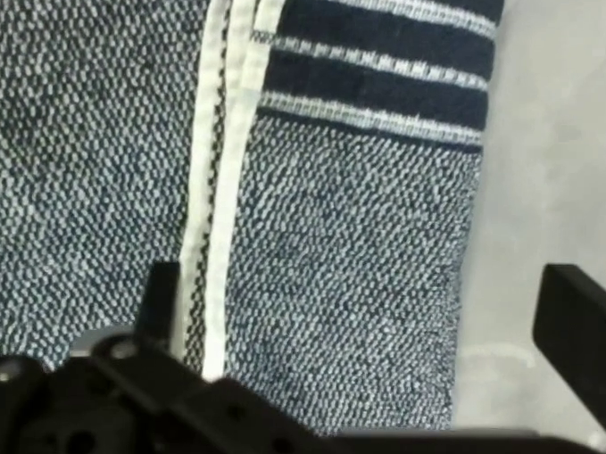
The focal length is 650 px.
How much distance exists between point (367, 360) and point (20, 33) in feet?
0.589

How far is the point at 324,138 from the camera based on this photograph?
240 millimetres

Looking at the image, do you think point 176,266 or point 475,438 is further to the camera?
point 176,266

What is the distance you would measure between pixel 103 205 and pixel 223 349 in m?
0.070

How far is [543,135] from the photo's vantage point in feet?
1.029

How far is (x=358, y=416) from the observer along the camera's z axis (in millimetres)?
279

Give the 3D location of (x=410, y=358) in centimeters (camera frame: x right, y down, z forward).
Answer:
(4.4, 5.5, 28.1)

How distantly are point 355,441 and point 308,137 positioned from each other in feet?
0.503

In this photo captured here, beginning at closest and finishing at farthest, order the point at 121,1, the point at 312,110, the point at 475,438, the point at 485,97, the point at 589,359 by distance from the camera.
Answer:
the point at 475,438
the point at 589,359
the point at 121,1
the point at 312,110
the point at 485,97

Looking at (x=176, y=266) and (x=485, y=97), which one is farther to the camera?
(x=485, y=97)

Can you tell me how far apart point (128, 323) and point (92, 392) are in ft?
0.427

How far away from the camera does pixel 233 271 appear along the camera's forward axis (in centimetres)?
23.8

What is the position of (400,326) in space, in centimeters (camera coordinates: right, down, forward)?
(3.9, 4.0, 27.3)

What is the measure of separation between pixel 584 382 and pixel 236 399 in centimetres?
8.7

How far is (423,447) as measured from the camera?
0.096 metres

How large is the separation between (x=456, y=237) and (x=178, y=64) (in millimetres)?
137

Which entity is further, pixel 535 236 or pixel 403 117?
pixel 535 236

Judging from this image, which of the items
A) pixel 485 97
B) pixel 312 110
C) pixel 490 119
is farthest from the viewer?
pixel 490 119

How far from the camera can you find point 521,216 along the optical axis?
1.056ft

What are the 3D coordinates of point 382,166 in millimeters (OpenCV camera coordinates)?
(30, -23, 253)

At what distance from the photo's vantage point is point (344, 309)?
0.864 feet

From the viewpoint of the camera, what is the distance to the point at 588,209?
1.108ft

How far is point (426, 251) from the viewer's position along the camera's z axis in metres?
0.273
